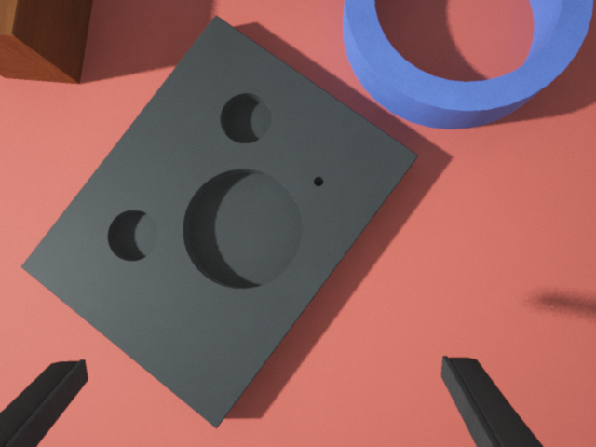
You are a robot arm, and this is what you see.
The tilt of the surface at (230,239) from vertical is 90°.
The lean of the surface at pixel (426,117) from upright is 0°.
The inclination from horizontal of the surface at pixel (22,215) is 0°.
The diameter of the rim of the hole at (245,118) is 2 cm.
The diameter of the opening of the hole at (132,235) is 2 cm.
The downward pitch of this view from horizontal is 83°.
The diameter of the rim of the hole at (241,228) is 5 cm.
